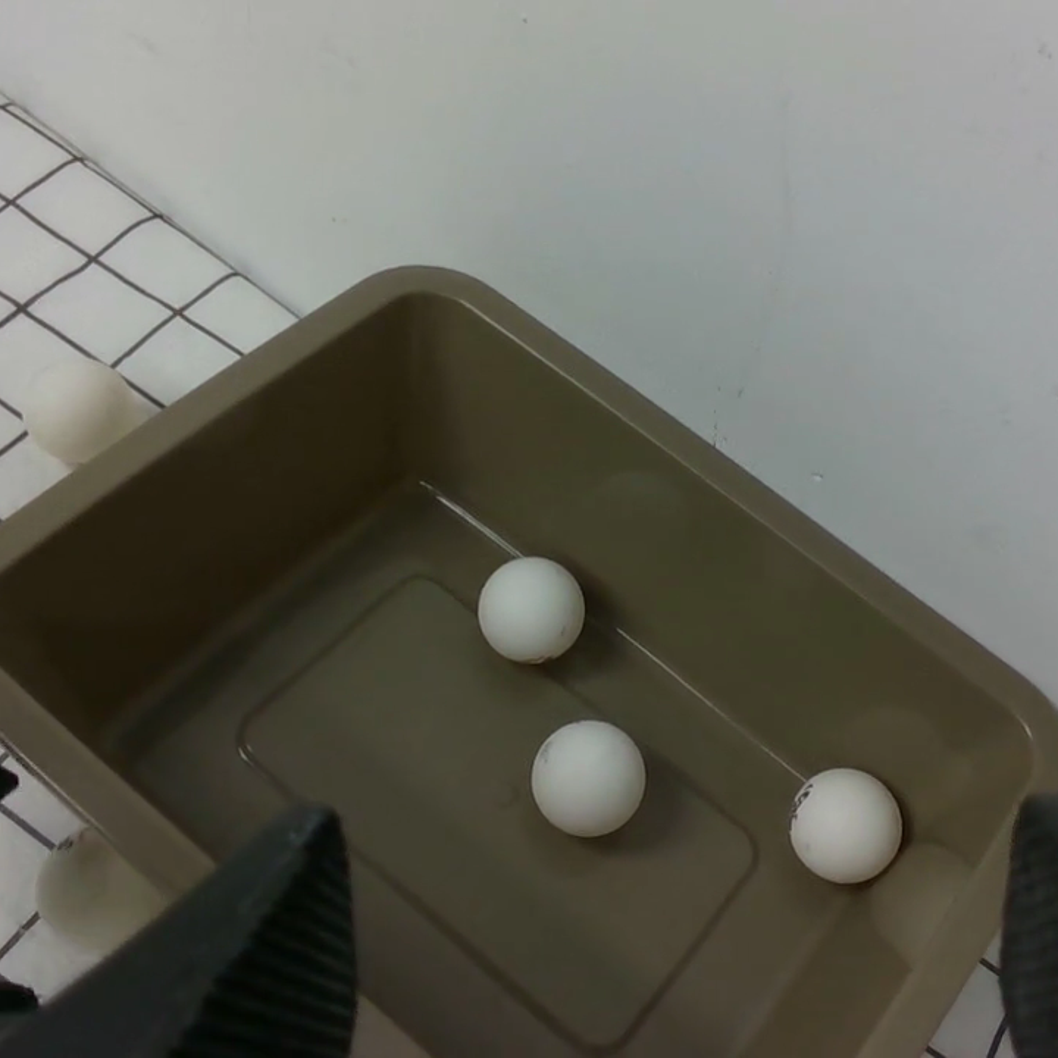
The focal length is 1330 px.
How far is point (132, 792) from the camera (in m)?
0.366
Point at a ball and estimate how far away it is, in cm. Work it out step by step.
Pixel: (587, 769)
Endpoints: (589, 720), (589, 836)
Apparent size = 836 - 720 = 116 px
True size ≈ 4.0 cm
Distance = focal length × true size / apparent size = 1330 × 4.0 / 116 = 45.9 cm
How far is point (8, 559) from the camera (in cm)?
40.4
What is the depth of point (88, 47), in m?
0.576
